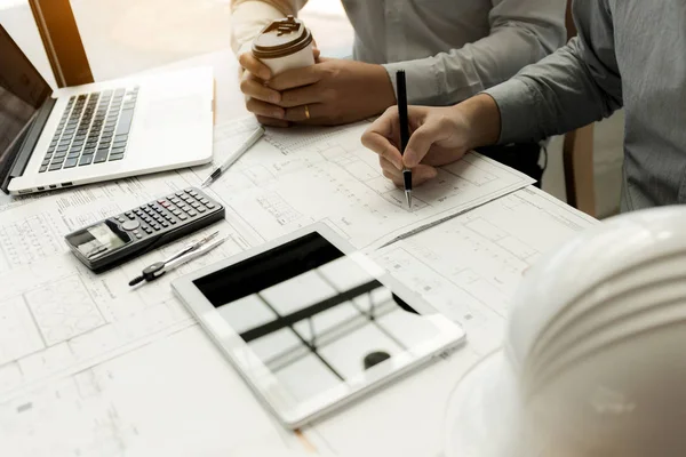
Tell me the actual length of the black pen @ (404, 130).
Probably 15.3 cm.
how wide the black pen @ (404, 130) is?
I'd put it at 0.9 cm.
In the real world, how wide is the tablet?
About 18.6 cm.
